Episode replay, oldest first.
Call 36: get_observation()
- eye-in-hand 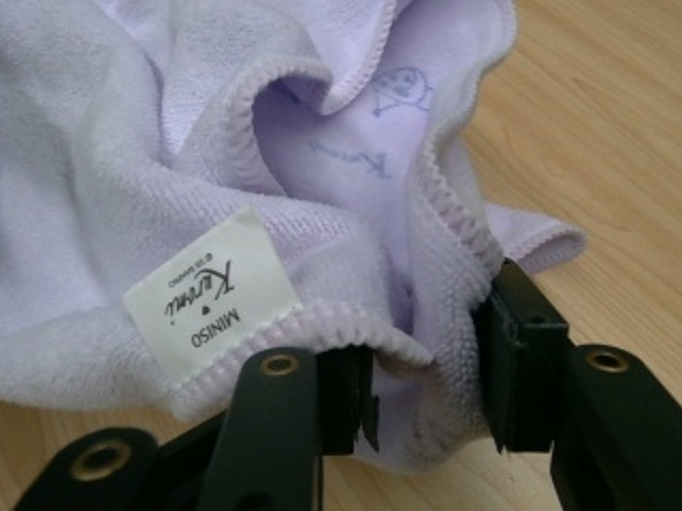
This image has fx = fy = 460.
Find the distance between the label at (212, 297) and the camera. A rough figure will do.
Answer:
approximately 4 inches
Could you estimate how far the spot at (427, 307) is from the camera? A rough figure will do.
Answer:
approximately 3 inches
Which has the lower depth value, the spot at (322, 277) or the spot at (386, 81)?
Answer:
the spot at (322, 277)
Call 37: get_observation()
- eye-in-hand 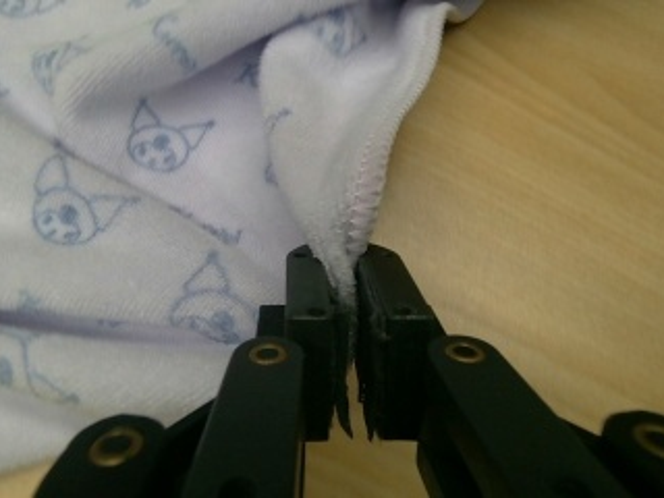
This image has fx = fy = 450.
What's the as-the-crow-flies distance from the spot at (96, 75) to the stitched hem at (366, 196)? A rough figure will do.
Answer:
approximately 4 inches
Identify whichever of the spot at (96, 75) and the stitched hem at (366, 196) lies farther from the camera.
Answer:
the spot at (96, 75)
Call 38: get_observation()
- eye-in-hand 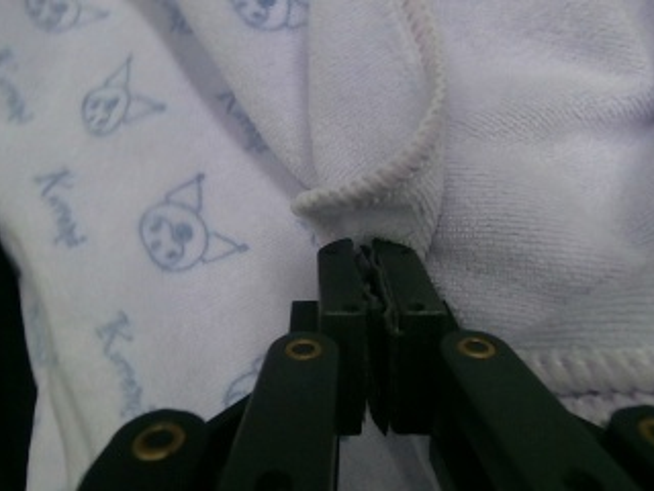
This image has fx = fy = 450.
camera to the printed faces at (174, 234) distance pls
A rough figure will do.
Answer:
approximately 5 inches
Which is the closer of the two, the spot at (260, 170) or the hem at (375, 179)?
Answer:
the hem at (375, 179)
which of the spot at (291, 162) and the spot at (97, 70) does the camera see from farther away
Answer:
the spot at (97, 70)
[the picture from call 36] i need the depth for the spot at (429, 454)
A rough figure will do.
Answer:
approximately 4 inches
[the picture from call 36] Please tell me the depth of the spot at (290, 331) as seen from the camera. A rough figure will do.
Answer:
approximately 3 inches
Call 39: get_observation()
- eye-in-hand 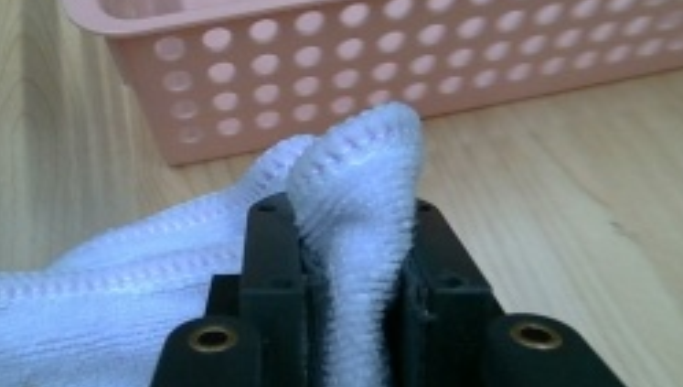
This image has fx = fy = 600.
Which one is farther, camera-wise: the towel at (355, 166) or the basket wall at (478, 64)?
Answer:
the basket wall
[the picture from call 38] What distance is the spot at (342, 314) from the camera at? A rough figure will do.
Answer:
approximately 3 inches
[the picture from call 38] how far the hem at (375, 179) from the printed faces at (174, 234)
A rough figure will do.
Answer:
approximately 2 inches
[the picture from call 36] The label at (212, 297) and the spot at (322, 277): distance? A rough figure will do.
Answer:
approximately 1 inch
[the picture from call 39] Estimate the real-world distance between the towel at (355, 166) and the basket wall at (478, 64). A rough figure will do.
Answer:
approximately 7 inches
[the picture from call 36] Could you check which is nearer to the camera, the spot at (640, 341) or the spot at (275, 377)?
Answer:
the spot at (275, 377)
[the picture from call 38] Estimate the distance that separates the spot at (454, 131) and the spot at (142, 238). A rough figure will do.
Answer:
approximately 4 inches
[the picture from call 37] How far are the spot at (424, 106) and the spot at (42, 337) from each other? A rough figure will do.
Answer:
approximately 6 inches
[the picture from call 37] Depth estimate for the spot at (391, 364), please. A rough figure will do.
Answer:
approximately 3 inches
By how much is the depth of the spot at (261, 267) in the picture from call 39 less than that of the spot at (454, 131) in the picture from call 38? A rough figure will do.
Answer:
2 inches
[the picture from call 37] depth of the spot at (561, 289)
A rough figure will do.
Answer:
approximately 6 inches
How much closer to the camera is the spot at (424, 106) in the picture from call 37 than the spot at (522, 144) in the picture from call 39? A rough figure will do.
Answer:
4 inches
